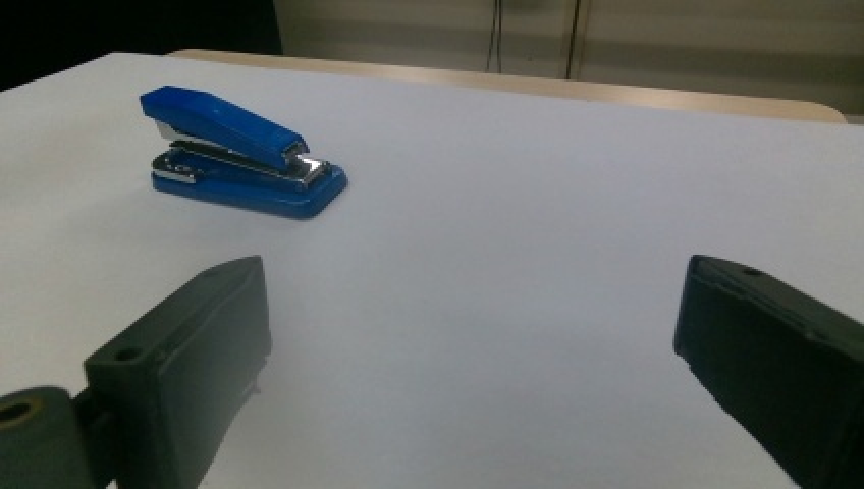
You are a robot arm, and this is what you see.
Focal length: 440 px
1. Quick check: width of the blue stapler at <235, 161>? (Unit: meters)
0.057 meters.
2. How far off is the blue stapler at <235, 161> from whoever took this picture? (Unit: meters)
0.274 meters.
